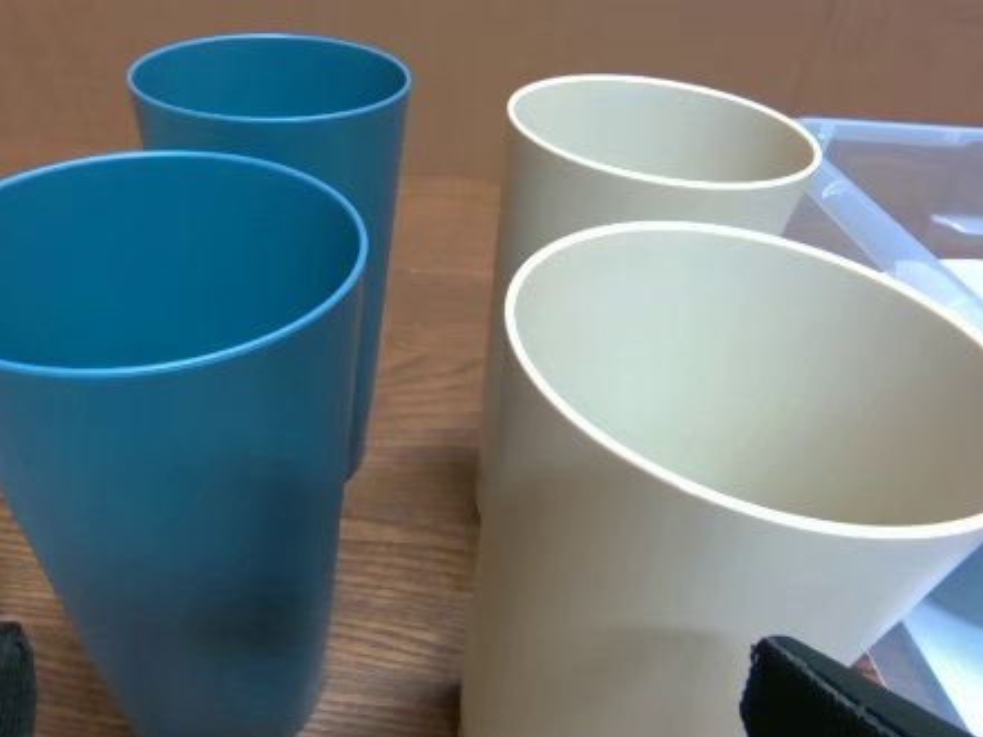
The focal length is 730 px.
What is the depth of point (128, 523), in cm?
13.5
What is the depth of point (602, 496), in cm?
11.1
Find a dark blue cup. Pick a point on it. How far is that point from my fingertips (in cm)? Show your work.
Where the fingertips would meet: pixel (390, 661), depth ≈ 9.5 cm
Dark blue cup: pixel (128, 289), depth ≈ 18.7 cm
Ahead = object depth - fingertip depth = 18.7 - 9.5 = 9.2 cm
Right of the fingertips ≈ -6.9 cm
Down from the fingertips ≈ -6.4 cm
Straight-line distance = √(ahead² + right² + down²) = √(9.2² + (-6.9)² + (-6.4)²) = 13.2 cm
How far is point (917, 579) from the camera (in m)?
0.105
